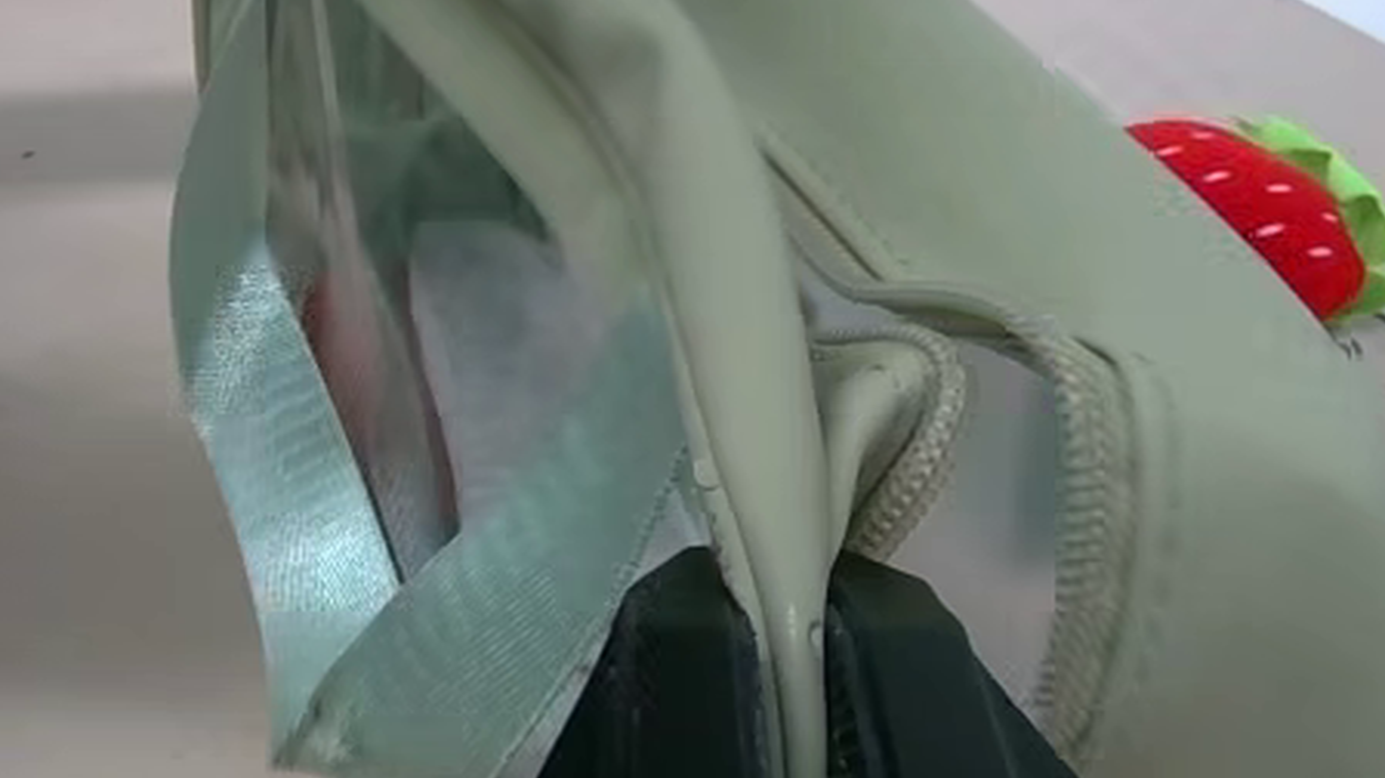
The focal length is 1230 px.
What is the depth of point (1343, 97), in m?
0.56
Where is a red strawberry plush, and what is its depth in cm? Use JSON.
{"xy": [1281, 208], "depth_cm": 36.8}
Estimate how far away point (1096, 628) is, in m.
0.09
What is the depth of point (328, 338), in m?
0.20
